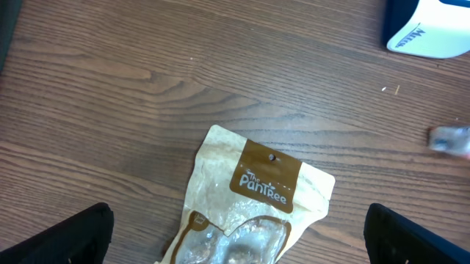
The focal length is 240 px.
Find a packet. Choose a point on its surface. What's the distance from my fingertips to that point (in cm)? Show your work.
Where the fingertips would meet: at (233, 217), depth ≈ 9.5 cm
Packet: at (258, 193), depth ≈ 26.7 cm
Forward = object depth − fingertip depth = 26.7 − 9.5 = 17.2 cm
Right of the fingertips ≈ 2.6 cm
Down from the fingertips ≈ 3.4 cm
Total distance = √(forward² + right² + down²) = √(17.2² + 2.6² + 3.4²) = 17.7 cm
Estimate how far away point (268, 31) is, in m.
0.29
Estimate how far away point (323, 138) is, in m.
0.28
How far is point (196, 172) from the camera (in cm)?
27.7
